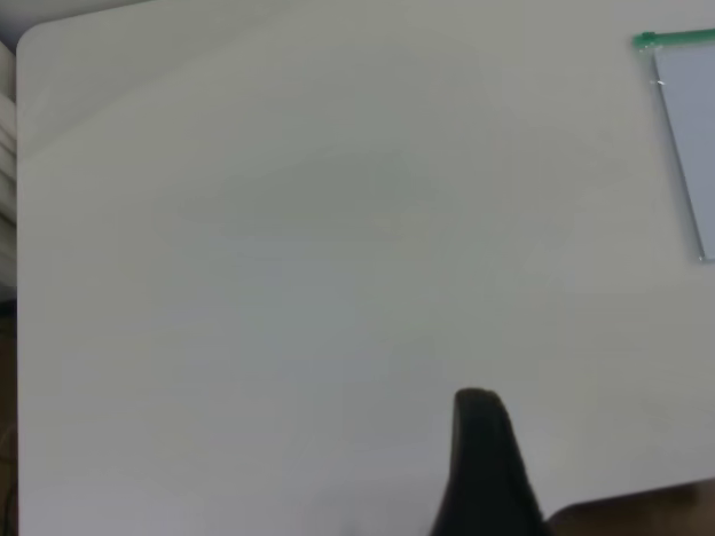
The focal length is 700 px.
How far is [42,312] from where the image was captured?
65.3cm

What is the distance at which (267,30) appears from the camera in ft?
2.383

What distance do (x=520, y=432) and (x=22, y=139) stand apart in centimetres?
55.7

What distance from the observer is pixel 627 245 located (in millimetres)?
615

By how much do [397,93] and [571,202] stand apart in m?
0.197

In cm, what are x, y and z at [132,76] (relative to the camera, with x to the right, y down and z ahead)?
(-22.9, -19.6, 72.6)

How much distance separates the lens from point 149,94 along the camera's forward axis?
717 millimetres

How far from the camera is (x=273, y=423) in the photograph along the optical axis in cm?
59.8

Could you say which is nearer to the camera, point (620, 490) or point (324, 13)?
point (620, 490)

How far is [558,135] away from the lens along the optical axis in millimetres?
655

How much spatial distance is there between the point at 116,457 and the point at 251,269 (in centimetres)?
19.8

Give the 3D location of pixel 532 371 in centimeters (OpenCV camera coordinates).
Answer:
(14.7, 8.7, 58.9)

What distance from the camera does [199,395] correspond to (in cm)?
61.2

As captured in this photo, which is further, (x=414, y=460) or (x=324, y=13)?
(x=324, y=13)

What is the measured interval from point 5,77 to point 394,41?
416mm

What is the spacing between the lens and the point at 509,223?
633mm

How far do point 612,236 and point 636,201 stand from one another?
0.040 m

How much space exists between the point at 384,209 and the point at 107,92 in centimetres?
31.3

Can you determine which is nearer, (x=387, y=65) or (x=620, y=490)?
(x=620, y=490)

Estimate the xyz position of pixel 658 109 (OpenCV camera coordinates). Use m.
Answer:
(0.277, -0.146, 0.653)

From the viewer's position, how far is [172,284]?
64.8cm
